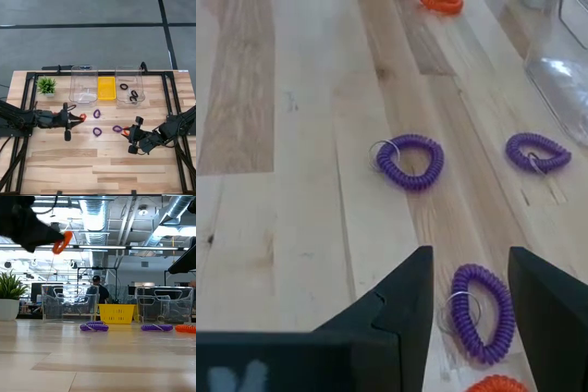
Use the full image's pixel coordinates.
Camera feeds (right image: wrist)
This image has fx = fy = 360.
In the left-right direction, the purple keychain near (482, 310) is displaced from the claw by 1.5 cm to the right.
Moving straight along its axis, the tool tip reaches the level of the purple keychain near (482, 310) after 7.6 cm.
